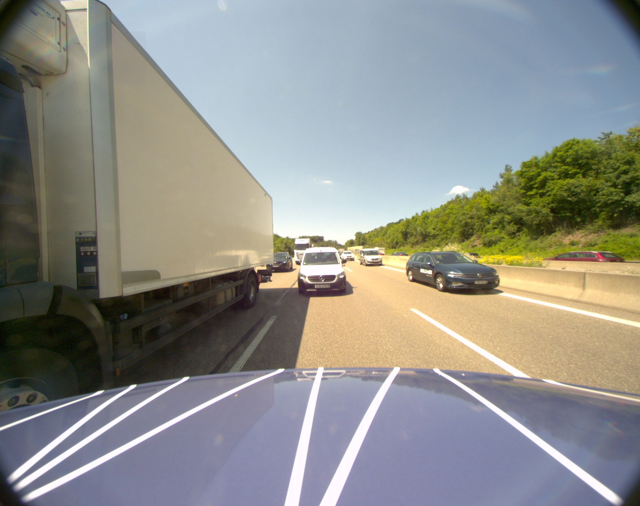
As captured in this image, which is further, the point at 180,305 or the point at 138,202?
the point at 180,305

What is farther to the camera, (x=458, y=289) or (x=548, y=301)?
(x=458, y=289)

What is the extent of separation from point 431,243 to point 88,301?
80544mm

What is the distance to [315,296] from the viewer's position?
28.2ft

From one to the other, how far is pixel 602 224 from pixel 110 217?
4821cm

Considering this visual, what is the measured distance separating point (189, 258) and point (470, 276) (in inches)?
331

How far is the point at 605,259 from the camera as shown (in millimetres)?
14477

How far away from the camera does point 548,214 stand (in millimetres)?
35796

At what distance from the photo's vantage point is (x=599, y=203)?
29.4m

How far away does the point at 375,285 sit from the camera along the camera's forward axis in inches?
432

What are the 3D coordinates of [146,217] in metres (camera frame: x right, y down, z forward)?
(-2.02, -0.44, 2.61)

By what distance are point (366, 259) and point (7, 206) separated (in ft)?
73.7

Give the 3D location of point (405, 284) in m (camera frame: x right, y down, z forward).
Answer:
(4.09, 1.39, 10.99)

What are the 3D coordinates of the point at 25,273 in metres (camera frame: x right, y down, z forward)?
(-2.18, 0.13, 1.66)

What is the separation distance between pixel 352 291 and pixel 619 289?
23.1ft

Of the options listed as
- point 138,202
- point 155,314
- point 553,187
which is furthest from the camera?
point 553,187

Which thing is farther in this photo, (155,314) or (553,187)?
(553,187)

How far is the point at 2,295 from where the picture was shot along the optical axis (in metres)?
1.51

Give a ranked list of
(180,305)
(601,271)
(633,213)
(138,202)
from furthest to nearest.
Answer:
(633,213)
(601,271)
(180,305)
(138,202)

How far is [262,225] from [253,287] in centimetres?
228

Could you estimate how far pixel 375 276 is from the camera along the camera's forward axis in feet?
47.3

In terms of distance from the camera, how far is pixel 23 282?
1.63 metres

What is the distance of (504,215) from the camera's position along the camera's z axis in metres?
43.7
